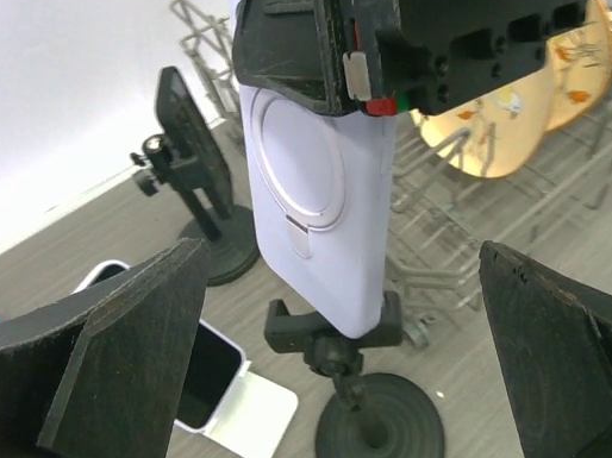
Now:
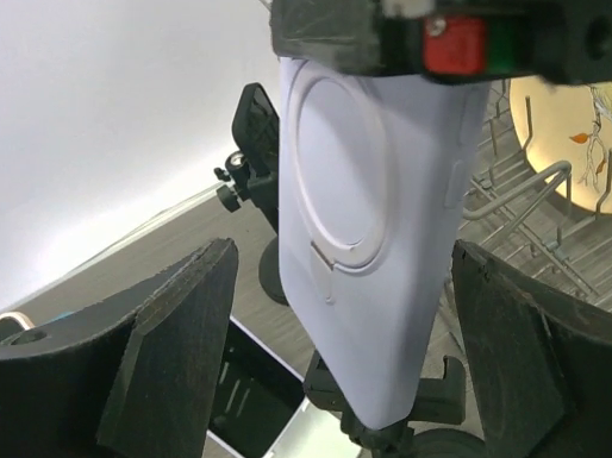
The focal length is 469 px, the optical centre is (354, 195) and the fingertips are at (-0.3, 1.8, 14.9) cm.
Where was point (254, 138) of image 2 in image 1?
[175, 121]
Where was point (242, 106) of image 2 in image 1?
[162, 90]
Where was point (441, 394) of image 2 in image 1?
[386, 319]
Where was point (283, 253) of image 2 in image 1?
[260, 229]
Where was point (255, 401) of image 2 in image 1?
[194, 372]
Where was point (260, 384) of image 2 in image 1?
[196, 358]
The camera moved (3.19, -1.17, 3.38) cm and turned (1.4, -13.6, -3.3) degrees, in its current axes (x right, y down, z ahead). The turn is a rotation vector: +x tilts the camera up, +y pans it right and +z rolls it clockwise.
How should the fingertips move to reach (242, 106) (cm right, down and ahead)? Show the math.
In image 1: (162, 90)
Lens distortion: small
Without the rotation = (162, 90) rotated by (-1.4, 13.6, 3.3) degrees = (289, 101)
Shift in x = 289 − 242 = 47 px
Pixels from centre = 289 − 354 = -65 px
Depth = (focal length × move right − pixels from centre × move ahead) ÷ shift = (469 × 3.19 − (-65) × 3.38) ÷ 47 = (1496.11 − (-219.7)) ÷ 47 = 1715.81 ÷ 47 = 36.5 cm
Right of the camera = (x − centre x) × depth ÷ focal length = (242 − 354) × 36.5 ÷ 469 = -8.7 cm
Down from the camera = (y − centre y) × depth ÷ focal length = (106 − 195) × 36.5 ÷ 469 = -6.9 cm
Offset = (right, down, depth) − fingertips = (-8.7, -6.9, 36.5) − (-0.3, 1.8, 14.9) = (-8.4, -8.7, 21.6) cm
Between the fingers? no
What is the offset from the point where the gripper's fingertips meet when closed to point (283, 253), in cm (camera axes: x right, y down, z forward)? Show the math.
In image 1: (260, 229)
Lens distortion: small
Without the rotation = (260, 229) rotated by (-1.4, 13.6, 3.3) degrees = (370, 238)
Shift in x = 370 − 283 = 87 px
Pixels from centre = 370 − 354 = 16 px
Depth = (focal length × move right − pixels from centre × move ahead) ÷ shift = (469 × 3.19 − 16 × 3.38) ÷ 87 = (1496.11 − 54.08) ÷ 87 = 1442.03 ÷ 87 = 16.6 cm
Right of the camera = (x − centre x) × depth ÷ focal length = (283 − 354) × 16.6 ÷ 469 = -2.5 cm
Down from the camera = (y − centre y) × depth ÷ focal length = (253 − 195) × 16.6 ÷ 469 = 2.1 cm
Offset = (right, down, depth) − fingertips = (-2.5, 2.1, 16.6) − (-0.3, 1.8, 14.9) = (-2.2, 0.3, 1.7) cm
Between the fingers? maybe
